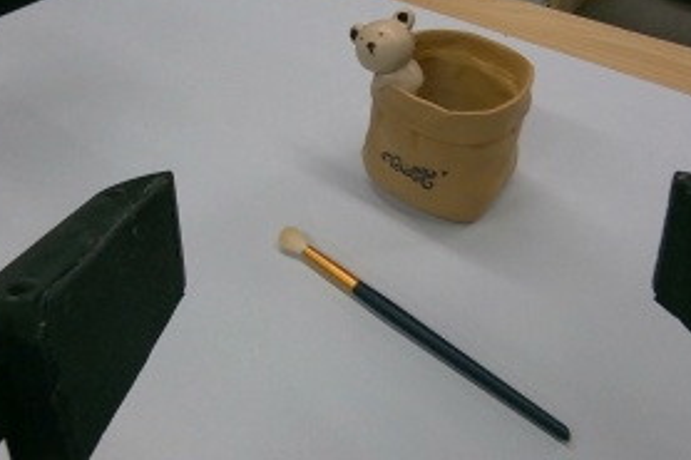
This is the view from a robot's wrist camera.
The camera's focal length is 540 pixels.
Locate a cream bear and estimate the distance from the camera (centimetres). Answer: (x=384, y=50), 24.0 cm
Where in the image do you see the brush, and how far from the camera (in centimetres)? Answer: (x=421, y=331), 23.8 cm
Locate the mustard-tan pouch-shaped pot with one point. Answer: (x=448, y=128)
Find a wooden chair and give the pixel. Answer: I can't see the wooden chair here.
